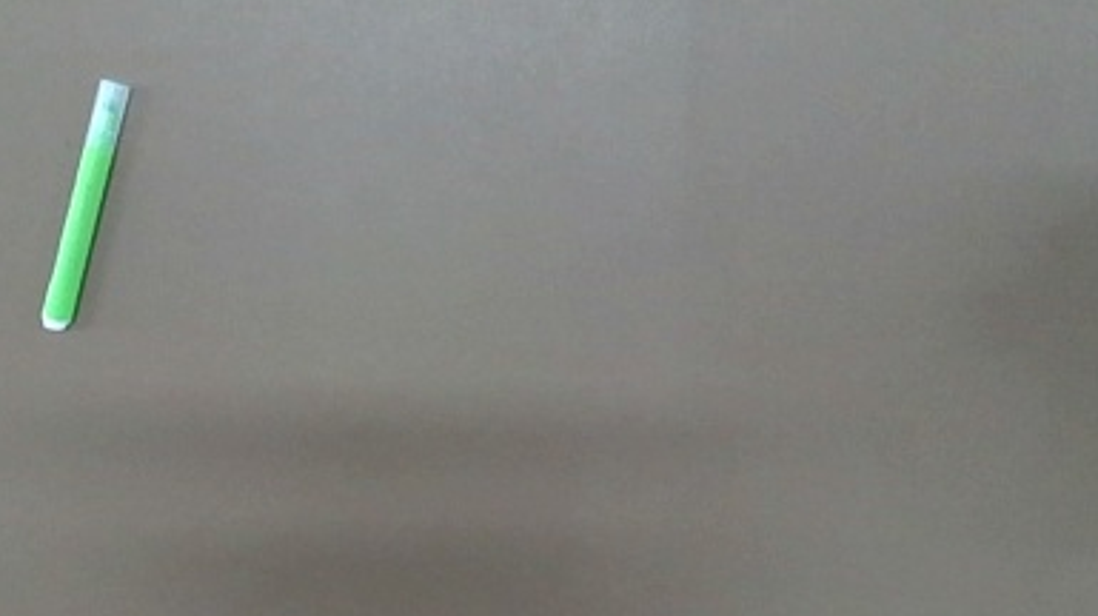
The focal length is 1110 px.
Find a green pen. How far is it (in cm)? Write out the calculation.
Position in the image: (81, 209)
Endpoints: (54, 332), (117, 80)
Span in the image = sqrt((117 - 54)**2 + (332 - 80)**2) = 260 px
Real span ~ 13.3 cm
Distance from the camera = focal length * real span / span in the image = 1110 * 13.3 / 260 = 56.8 cm
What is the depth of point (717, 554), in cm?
58.5
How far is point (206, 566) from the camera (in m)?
0.593
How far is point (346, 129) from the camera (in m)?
0.563
